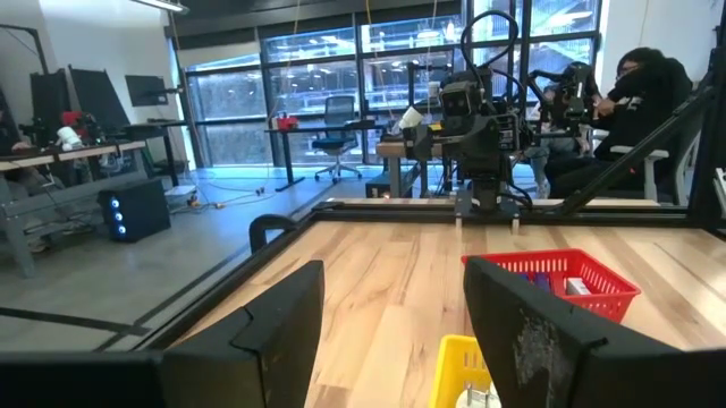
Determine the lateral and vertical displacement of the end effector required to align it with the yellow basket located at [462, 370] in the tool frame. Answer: You'd move 0.068 m to the right and 0.170 m down.
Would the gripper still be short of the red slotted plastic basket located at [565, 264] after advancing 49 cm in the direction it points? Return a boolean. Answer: false
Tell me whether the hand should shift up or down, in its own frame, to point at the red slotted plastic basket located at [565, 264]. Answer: You'd move down.
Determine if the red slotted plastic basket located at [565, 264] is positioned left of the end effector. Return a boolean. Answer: false
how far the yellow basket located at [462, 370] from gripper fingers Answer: Looks like 0.229 m.
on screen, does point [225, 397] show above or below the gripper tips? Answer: In the photo, point [225, 397] is below the gripper tips.
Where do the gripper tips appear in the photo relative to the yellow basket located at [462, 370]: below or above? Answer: The gripper tips appear above the yellow basket located at [462, 370] in the photo.
